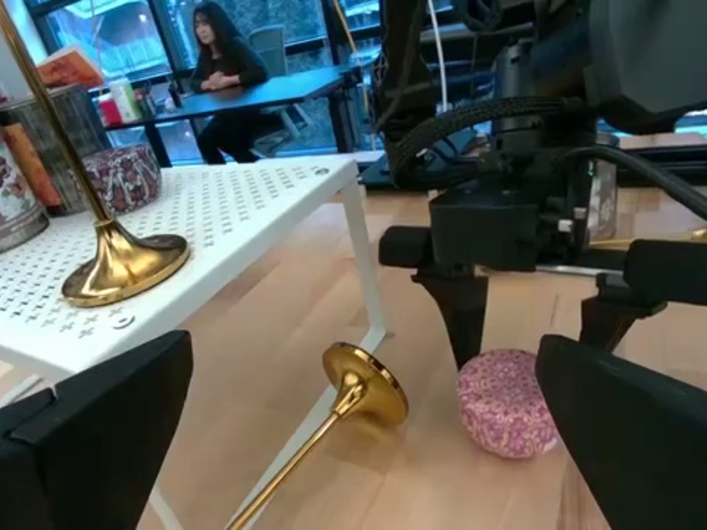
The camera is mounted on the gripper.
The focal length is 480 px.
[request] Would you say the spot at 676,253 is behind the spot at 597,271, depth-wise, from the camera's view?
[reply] no
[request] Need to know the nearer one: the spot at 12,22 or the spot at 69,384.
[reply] the spot at 69,384
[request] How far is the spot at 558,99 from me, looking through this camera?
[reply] 0.242 m
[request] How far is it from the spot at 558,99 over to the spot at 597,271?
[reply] 0.096 m
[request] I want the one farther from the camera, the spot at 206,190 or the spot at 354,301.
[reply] the spot at 354,301
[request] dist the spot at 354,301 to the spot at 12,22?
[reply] 0.344 m
